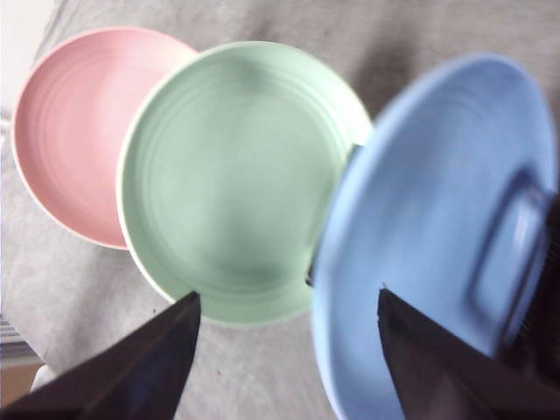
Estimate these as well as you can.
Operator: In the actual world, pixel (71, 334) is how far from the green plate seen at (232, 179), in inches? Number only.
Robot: 14.9
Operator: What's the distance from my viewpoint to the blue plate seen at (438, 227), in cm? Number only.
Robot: 22.1
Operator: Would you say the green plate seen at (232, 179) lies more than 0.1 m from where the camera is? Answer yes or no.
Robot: Yes
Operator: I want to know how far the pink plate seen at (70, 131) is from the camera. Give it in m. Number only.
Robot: 0.363
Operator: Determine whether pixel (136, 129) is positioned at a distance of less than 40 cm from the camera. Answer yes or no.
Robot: Yes
